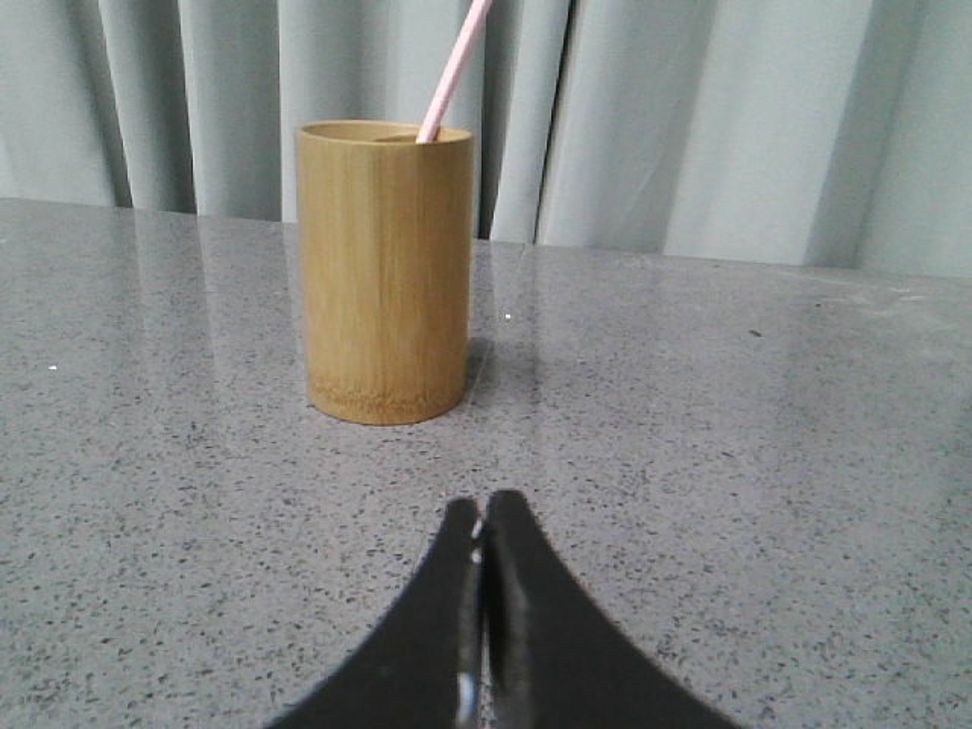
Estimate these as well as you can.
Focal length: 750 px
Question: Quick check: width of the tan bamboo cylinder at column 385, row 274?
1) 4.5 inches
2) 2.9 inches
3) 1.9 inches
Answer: 2

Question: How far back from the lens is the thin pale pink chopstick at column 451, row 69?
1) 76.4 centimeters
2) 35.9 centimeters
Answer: 2

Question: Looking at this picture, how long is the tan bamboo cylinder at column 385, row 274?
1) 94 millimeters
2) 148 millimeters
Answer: 2

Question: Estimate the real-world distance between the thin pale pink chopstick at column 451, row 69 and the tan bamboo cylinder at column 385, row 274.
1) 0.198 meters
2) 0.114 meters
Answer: 2

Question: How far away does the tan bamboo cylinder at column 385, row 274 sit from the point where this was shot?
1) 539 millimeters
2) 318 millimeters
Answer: 2

